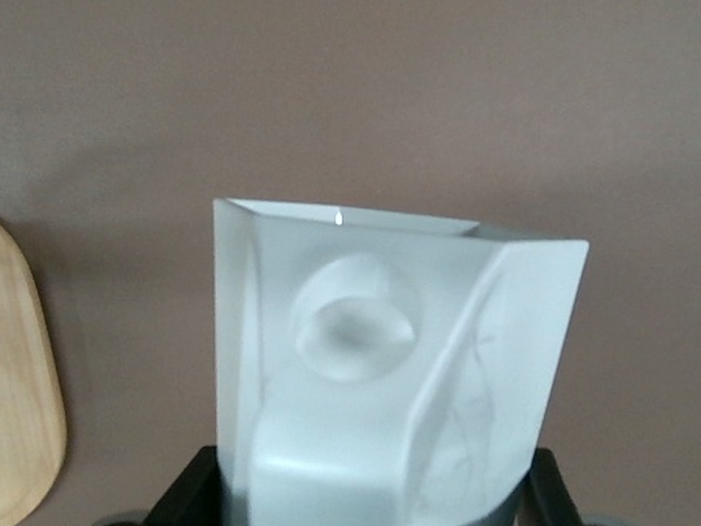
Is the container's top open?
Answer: Yes, its top is open.
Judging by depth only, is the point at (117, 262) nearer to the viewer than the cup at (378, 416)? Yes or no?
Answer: No
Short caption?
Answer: Glossy white container by gripper jaws
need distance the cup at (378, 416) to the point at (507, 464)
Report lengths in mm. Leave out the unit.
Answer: 37
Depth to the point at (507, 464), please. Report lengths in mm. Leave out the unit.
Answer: 126
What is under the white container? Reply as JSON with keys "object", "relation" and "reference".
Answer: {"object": "brown surface", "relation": "under", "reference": "white container"}
